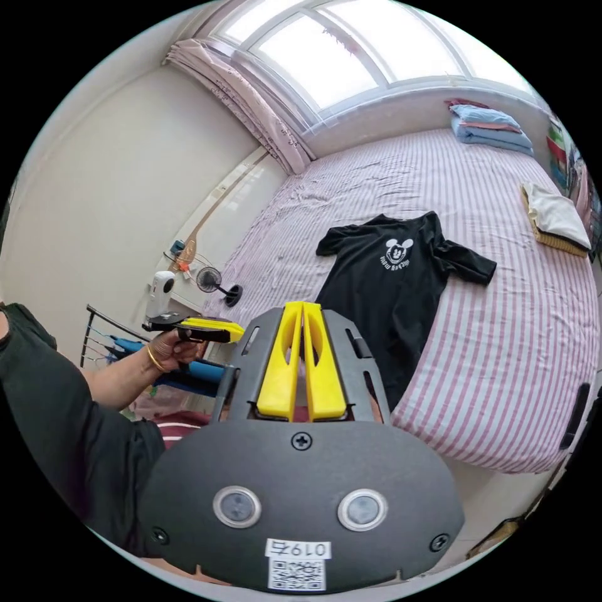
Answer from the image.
**Of the two, the point at [194, 270] and the point at [286, 241], which one is farther back?**
the point at [194, 270]

**Does the camera see the point at [412, 217] from a shorter distance than the point at [332, 184]? Answer yes or no.**
yes

**Along the viewing direction, how far away is the point at [273, 205] (meters)?**
1.78 m

